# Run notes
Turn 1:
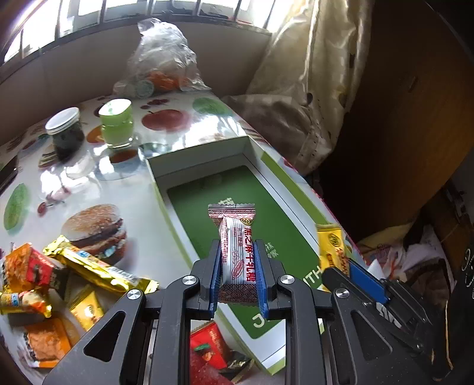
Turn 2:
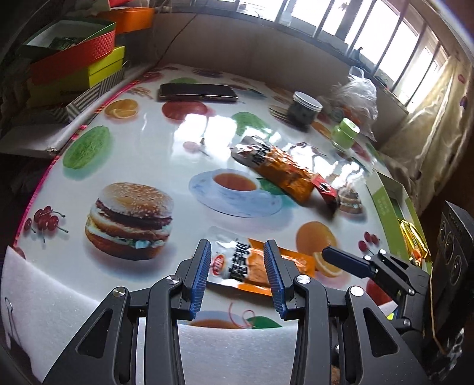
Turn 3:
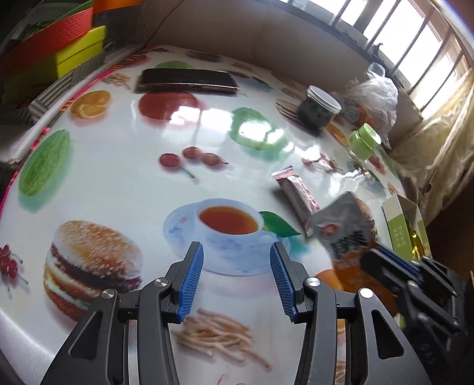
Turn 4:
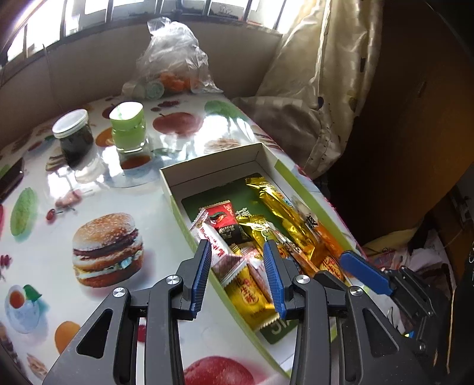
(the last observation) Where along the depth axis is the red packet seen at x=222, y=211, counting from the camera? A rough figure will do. 20 centimetres
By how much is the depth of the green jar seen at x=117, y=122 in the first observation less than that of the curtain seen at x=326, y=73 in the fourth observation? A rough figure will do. 20 centimetres
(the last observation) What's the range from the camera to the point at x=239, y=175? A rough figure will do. 25 centimetres
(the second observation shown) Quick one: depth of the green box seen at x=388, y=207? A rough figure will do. 24 centimetres
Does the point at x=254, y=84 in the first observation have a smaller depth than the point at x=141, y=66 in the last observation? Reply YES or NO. NO
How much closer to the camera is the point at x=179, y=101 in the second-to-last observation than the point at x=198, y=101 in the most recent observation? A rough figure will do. 14 centimetres
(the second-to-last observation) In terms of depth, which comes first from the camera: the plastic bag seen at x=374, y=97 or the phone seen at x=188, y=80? the phone
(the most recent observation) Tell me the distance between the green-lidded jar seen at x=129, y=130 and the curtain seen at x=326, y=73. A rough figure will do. 55 centimetres
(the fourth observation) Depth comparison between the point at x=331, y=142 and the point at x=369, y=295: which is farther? the point at x=331, y=142
